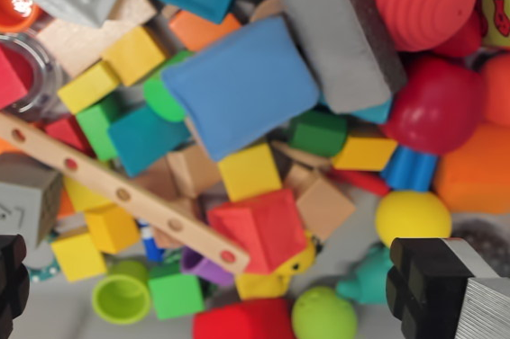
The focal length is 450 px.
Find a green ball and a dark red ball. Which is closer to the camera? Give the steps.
Green ball: at (323, 315), depth: about 42.4 cm
Dark red ball: at (438, 105), depth: about 34.0 cm
Depths: 34.0 < 42.4
Closer to the camera: dark red ball
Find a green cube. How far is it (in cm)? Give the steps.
Location: (175, 294)
Opposite edges: (169, 262), (181, 315)
Size in the image = sqrt((181 - 169)^2 + (315 - 262)^2) = 54 px
Physical size: about 5.4 cm
Depth = focal length * physical size / size in the image = 450 * 5.4 / 54 = 45.0 cm
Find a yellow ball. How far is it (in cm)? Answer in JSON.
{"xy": [413, 216], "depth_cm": 38.7}
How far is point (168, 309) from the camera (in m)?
0.447
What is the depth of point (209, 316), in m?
0.436
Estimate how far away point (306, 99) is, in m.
0.332
